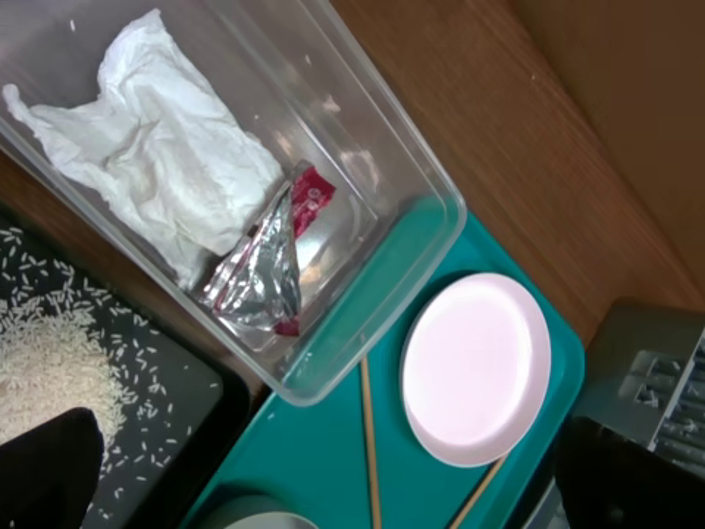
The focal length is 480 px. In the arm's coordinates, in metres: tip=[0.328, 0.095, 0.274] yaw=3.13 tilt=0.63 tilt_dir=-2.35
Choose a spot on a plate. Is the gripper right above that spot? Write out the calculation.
Plate: pixel (478, 350)
Spot straight below the gripper: (154, 302)
Gap right in the picture ≈ 0.305 m
Gap up in the picture ≈ -0.057 m
Picture right, in the arm's axes = (cos(yaw), sin(yaw)) = (cos(3.13), sin(3.13)) = (-1.000, 0.012)
Picture up, in the arm's axes = (-sin(yaw), cos(yaw)) = (-0.012, -1.000)
Move = gap right × picture right + gap up × picture up = 0.305 × (-1.000, 0.012) + (-0.057) × (-0.012, -1.000) = (-0.304, 0.061) m
Goal = tip + move = (0.328, 0.095) + (-0.304, 0.061) = (0.024, 0.156) m
Length of the move = √((-0.304)² + 0.061²) = 0.310 m
Lined up (within 0.02 m)? 0.310 ≥ 0.02, so no
